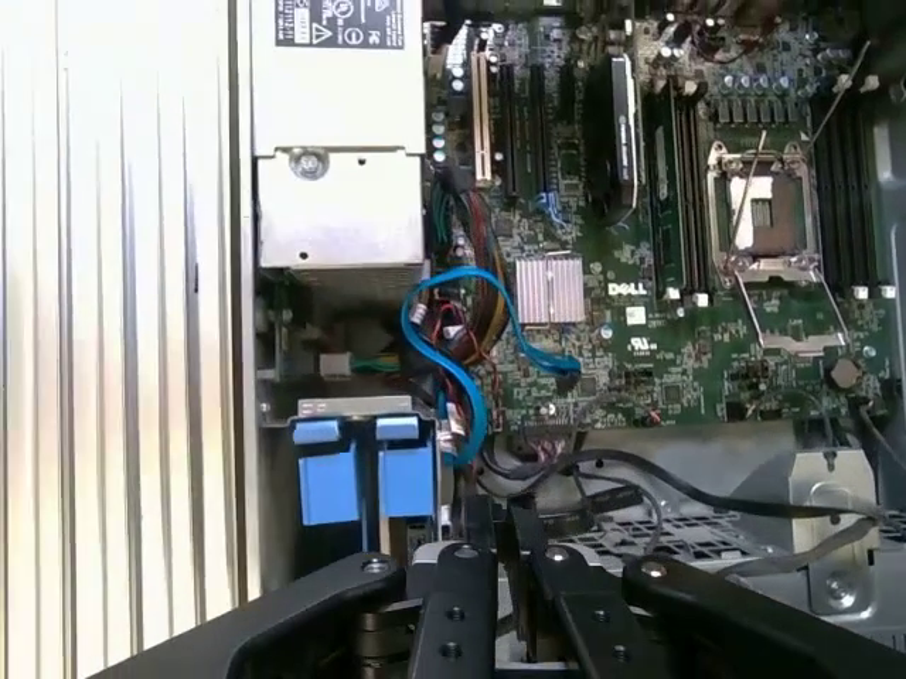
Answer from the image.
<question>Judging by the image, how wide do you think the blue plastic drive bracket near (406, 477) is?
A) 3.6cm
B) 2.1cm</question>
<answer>B</answer>
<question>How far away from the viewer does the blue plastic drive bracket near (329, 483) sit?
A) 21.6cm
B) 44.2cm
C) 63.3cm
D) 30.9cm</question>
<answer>A</answer>
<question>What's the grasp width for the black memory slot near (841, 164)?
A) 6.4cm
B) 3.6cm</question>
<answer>B</answer>
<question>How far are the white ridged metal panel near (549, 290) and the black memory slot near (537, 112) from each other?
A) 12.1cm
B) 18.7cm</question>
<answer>A</answer>
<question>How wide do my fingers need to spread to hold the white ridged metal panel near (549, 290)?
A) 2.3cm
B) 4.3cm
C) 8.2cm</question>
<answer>B</answer>
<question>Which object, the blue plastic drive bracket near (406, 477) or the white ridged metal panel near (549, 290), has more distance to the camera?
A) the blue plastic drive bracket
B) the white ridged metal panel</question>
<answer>B</answer>
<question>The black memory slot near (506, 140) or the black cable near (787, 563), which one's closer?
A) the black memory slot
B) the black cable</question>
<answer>B</answer>
